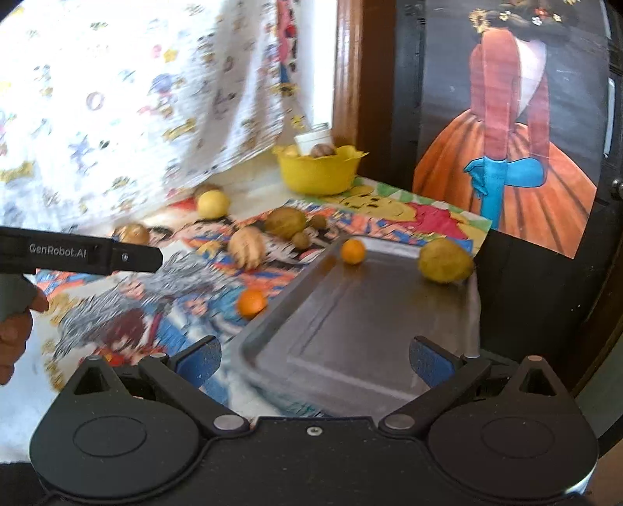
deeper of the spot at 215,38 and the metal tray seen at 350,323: The spot at 215,38.
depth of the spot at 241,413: 19.1 cm.
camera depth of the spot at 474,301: 29.0 cm.
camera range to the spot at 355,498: 3.5 cm.
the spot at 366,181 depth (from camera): 73.0 cm.
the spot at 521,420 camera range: 4.5 cm.
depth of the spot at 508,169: 67.6 cm.
